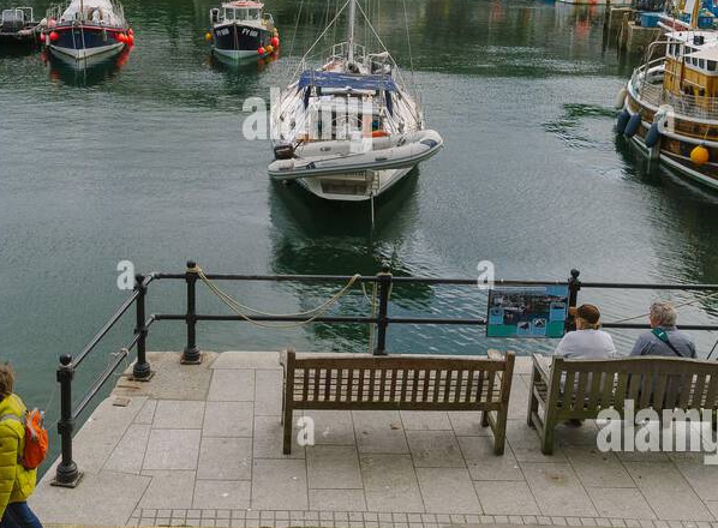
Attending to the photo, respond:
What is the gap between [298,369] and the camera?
7765 millimetres

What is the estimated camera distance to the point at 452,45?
5764 centimetres

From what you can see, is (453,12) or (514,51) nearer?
(514,51)

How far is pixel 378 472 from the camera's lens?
7.57 m

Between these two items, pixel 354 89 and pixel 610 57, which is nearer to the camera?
pixel 354 89

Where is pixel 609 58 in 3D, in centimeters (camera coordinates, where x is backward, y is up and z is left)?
(-5541, 1220, -1474)

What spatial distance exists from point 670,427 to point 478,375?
1.63 meters

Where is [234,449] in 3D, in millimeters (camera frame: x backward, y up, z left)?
(-7798, -1502, 1023)

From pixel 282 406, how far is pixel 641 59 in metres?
51.8

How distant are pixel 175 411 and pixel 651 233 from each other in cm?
1847

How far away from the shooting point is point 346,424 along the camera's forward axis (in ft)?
27.5

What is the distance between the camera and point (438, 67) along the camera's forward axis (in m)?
49.2

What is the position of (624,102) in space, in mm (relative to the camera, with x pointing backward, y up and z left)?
(-34876, 6005, -9801)

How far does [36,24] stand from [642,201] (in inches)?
1388

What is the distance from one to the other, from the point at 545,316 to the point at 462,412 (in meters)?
1.35

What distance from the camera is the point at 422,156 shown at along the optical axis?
23.0 metres

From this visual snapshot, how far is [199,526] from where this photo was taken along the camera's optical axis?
6618 mm

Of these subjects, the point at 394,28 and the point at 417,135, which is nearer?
the point at 417,135

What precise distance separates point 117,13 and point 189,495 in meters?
46.8

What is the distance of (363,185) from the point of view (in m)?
23.0

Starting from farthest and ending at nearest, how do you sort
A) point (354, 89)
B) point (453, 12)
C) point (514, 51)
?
point (453, 12), point (514, 51), point (354, 89)

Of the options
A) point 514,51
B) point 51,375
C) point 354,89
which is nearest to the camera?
point 51,375

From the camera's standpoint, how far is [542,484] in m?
7.46
